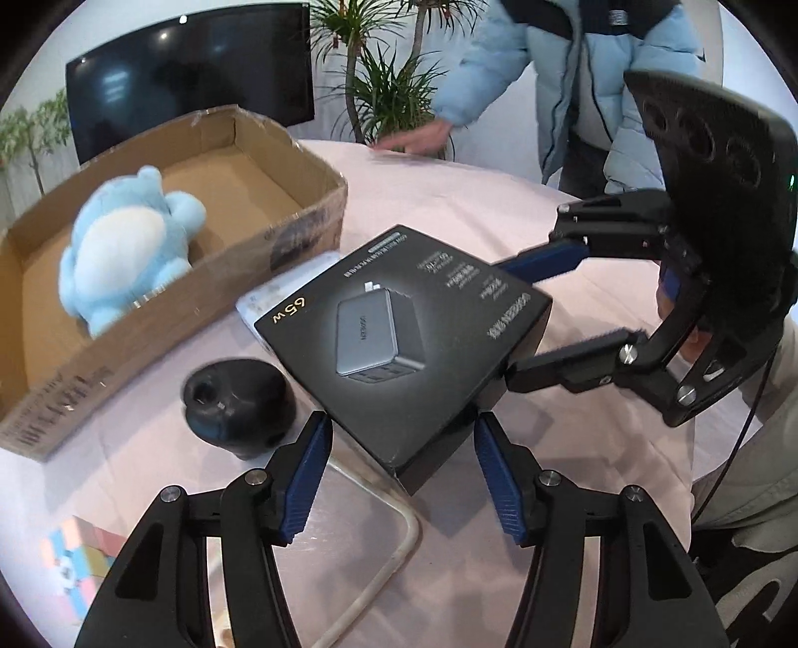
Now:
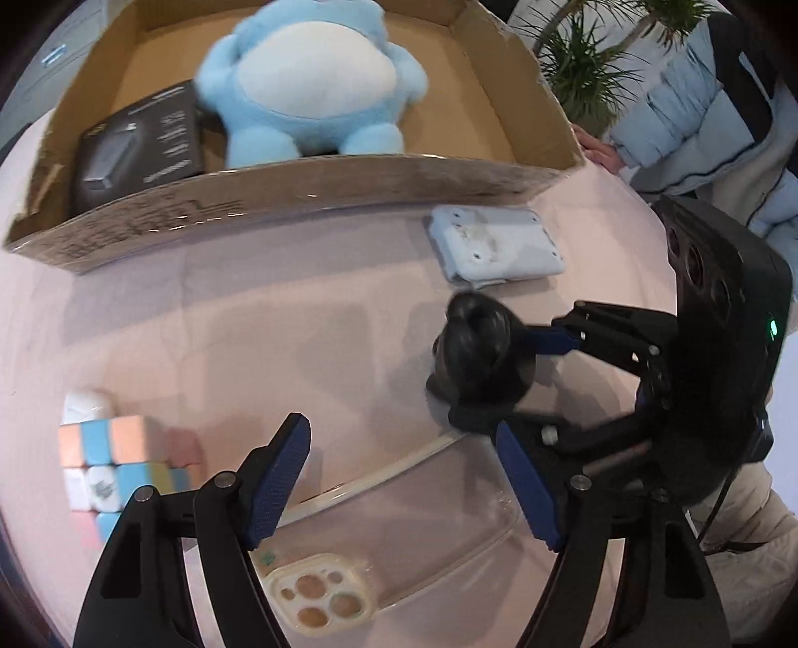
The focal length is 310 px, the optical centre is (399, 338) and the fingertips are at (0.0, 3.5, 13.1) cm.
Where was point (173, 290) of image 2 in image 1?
[98, 451]
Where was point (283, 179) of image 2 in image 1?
[115, 340]
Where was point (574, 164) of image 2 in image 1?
[335, 189]
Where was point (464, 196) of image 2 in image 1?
[263, 276]
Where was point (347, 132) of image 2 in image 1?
[149, 285]
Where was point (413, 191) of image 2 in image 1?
[216, 300]
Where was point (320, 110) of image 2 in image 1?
[125, 279]
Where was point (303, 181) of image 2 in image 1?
[129, 335]
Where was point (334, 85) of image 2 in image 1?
[124, 256]
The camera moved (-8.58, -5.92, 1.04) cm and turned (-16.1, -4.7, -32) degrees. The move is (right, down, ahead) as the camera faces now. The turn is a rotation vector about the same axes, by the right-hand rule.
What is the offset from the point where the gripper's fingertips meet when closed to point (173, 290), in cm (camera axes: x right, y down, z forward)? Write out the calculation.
Same point in image 1: (98, 451)
Lens distortion: too large to triangulate
Depth by eye ~ 14.8 cm
Right of the camera ~ -13.6 cm
Down from the camera ~ -2.9 cm
From the fingertips = (right, down, depth) - fingertips = (-13.6, -2.9, 14.8) - (0.0, 3.5, 13.1) = (-13.6, -6.4, 1.7) cm
Between the fingers? no
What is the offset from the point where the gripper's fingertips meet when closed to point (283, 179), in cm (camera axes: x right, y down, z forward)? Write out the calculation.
Same point in image 1: (115, 340)
Lens distortion: too large to triangulate
Depth by eye ~ 12.8 cm
Right of the camera ~ -5.7 cm
Down from the camera ~ -7.7 cm
From the fingertips = (right, down, depth) - fingertips = (-5.7, -7.7, 12.8) - (0.0, 3.5, 13.1) = (-5.7, -11.2, -0.3) cm
Between the fingers? no
